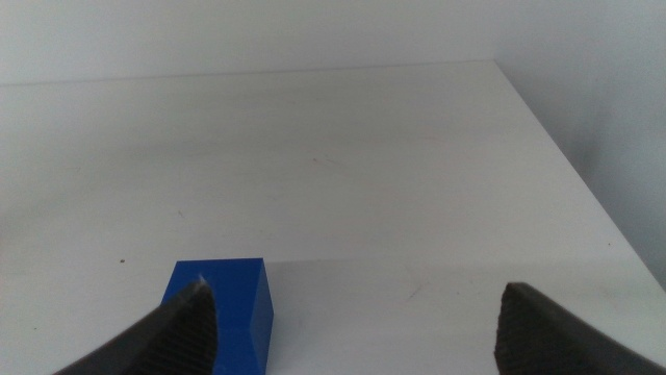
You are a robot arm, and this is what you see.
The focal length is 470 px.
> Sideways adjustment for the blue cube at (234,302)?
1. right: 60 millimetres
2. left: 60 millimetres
2. left: 60 millimetres
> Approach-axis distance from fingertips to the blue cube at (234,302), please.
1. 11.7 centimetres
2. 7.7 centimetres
1. 11.7 centimetres
